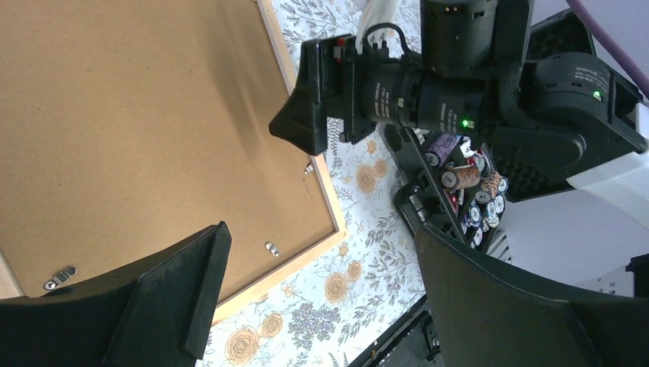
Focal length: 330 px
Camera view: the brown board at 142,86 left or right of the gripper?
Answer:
My answer: left.
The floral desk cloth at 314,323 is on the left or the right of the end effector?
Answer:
Confirmed: left.
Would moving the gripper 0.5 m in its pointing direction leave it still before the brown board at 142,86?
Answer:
no
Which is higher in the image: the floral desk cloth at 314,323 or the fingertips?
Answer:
The fingertips are higher in the image.
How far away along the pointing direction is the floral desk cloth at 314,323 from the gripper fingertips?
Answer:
Approx. 0.057 m.
